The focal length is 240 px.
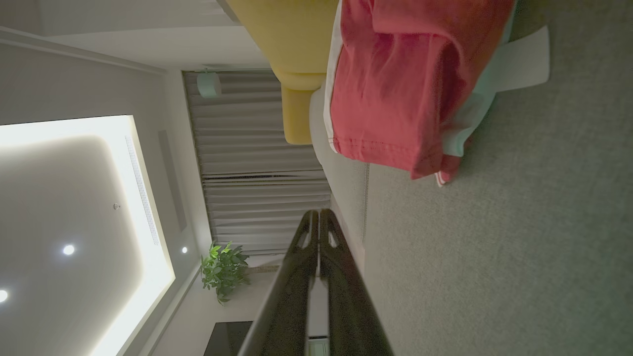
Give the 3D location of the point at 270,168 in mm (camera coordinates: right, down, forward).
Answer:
(-711, -452, 3745)

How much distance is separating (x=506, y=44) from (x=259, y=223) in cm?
407.6

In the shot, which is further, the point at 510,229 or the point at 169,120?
the point at 169,120

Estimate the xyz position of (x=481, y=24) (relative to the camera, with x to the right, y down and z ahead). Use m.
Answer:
(0.072, -0.076, 0.103)

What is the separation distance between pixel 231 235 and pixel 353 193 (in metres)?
3.789

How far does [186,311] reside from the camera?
3.063 meters

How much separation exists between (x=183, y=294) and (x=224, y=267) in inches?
25.59

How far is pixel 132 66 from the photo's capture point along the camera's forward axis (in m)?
2.502

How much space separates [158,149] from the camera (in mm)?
3079

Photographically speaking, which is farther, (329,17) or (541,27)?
(329,17)

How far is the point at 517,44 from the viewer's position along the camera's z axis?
11.8cm

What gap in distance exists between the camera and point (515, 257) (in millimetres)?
127

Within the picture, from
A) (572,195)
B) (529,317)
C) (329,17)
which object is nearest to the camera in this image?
(572,195)

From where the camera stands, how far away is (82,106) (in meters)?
2.041

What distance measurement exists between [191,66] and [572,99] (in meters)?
3.621

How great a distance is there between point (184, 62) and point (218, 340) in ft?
10.048

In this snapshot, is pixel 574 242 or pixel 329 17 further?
pixel 329 17

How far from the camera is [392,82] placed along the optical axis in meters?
0.147

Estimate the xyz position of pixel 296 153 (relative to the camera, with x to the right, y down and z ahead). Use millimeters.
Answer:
(-312, -670, 3695)

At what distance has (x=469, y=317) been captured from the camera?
16.1 centimetres

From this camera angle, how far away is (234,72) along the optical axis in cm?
328.4

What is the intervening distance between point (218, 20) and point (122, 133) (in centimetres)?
171.3

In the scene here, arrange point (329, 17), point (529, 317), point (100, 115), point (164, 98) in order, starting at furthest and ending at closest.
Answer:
point (164, 98), point (100, 115), point (329, 17), point (529, 317)
